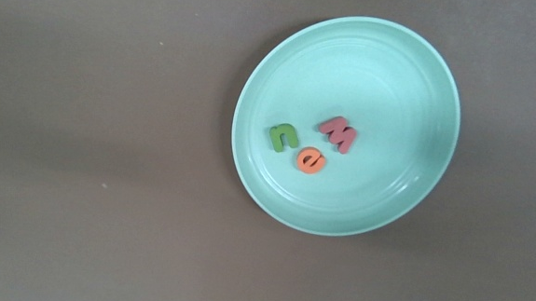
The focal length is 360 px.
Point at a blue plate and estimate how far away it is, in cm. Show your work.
Position in the image: (364, 70)
Endpoints: (263, 209), (428, 43)
Apparent size = √((428 − 263)² + (209 − 43)²) = 234 px
True size ≈ 19.7 cm
Distance = focal length × true size ÷ apparent size = 360 × 19.7 ÷ 234 = 30.3 cm
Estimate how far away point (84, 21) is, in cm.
31.5
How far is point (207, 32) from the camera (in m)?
0.312
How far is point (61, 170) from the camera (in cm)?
38.2
